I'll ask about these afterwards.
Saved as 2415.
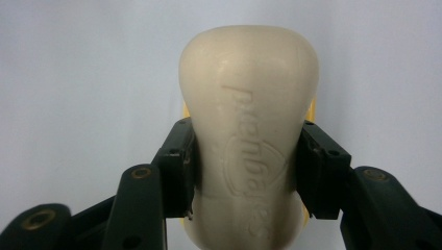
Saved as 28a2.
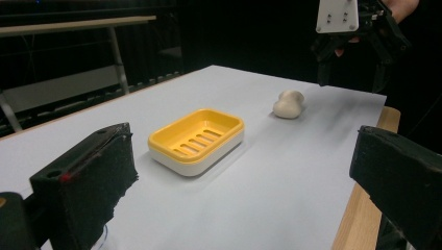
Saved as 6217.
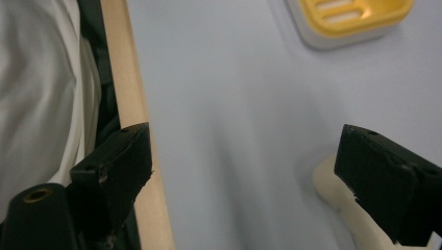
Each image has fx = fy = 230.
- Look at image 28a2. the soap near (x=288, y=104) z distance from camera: 0.417 metres
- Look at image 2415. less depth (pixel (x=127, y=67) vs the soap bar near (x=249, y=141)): The soap bar near (x=249, y=141)
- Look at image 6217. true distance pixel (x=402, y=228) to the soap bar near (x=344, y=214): 0.119 metres
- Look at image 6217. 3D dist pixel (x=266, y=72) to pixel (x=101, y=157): 0.185 metres
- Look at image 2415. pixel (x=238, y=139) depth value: 0.067 metres
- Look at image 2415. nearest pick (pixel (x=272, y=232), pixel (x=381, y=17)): Pixel (x=272, y=232)
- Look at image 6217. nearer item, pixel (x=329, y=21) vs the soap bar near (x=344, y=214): The soap bar near (x=344, y=214)
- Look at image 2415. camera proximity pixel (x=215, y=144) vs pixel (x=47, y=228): Pixel (x=47, y=228)
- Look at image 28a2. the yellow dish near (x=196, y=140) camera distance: 0.353 metres
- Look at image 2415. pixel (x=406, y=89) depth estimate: 0.210 metres
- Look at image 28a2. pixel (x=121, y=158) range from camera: 0.086 metres
